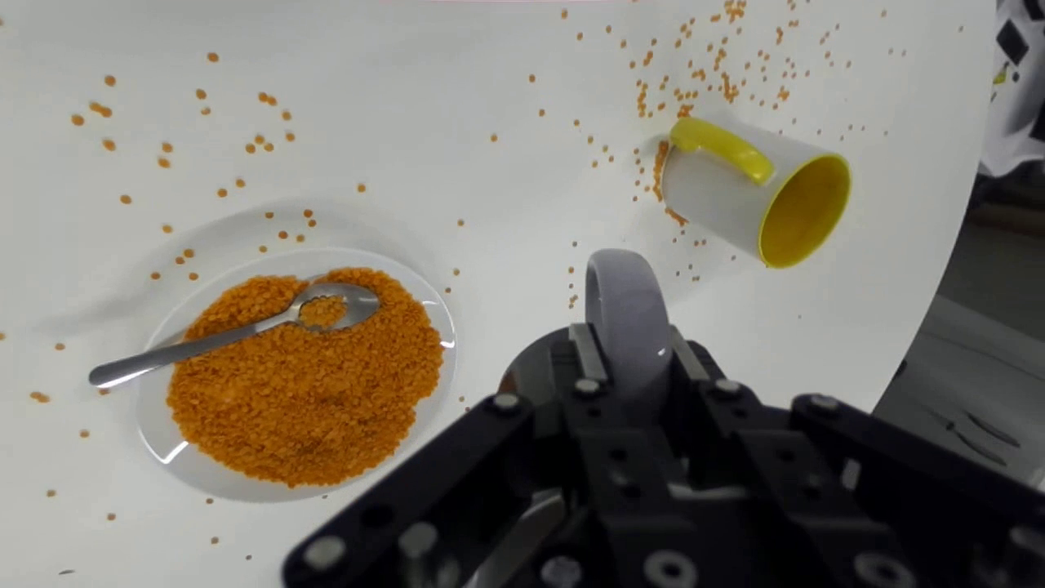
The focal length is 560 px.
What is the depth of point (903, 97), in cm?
51.0
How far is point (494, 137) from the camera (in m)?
0.338
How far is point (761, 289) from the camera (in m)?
0.551
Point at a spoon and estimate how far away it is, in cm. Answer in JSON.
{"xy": [121, 370], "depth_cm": 27.8}
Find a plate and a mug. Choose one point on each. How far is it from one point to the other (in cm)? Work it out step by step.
Plate: pixel (306, 264), depth: about 31.3 cm
Mug: pixel (756, 184), depth: about 34.5 cm
Difference in the image plane: about 27.1 cm
Depth difference = 34.5 - 31.3 = 3.2 cm
Straight-line distance = sqrt(difference in the image plane^2 + depth difference^2) = sqrt(27.1^2 + 3.2^2) = 27.3 cm
